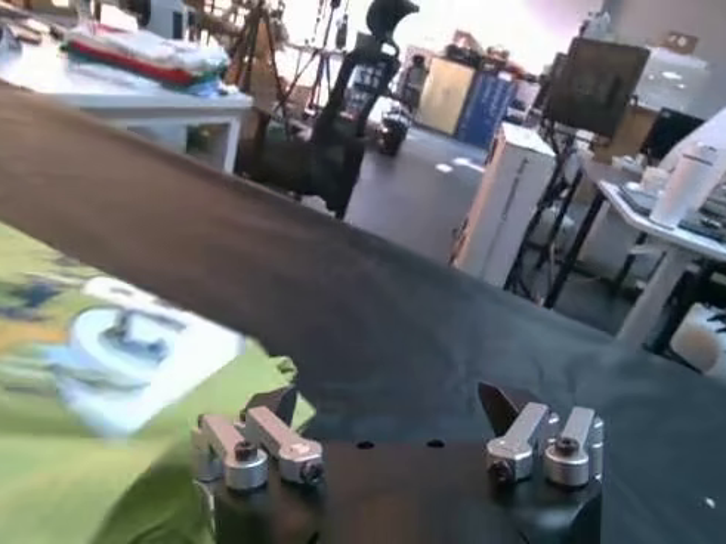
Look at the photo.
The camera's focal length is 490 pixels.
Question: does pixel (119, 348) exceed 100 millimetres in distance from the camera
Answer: yes

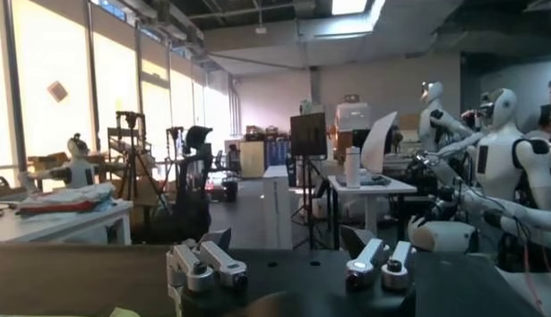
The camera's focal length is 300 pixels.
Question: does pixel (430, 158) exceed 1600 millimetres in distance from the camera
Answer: yes

